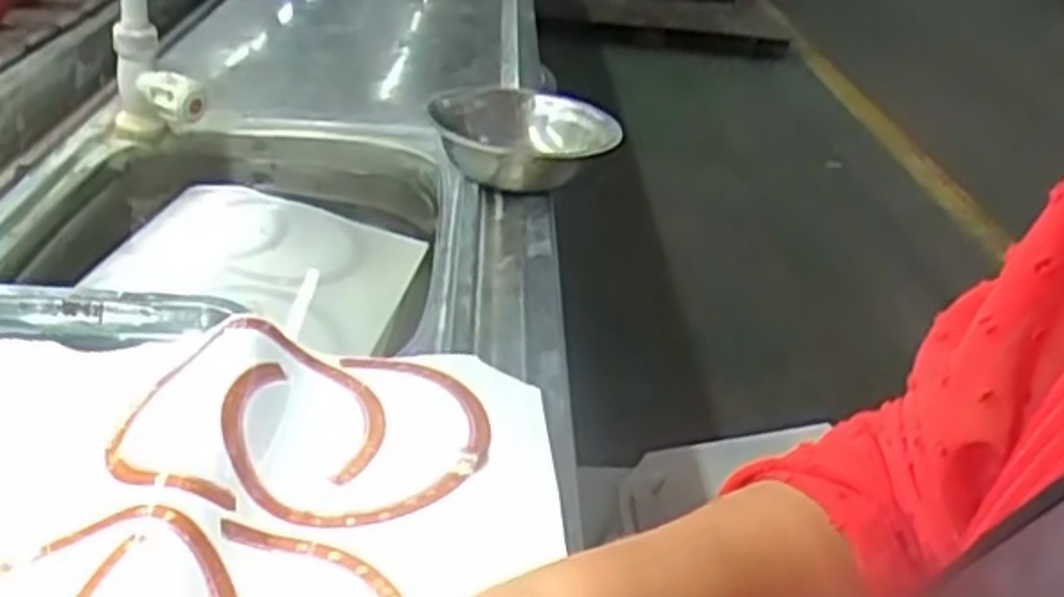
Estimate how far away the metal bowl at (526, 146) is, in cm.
87.8
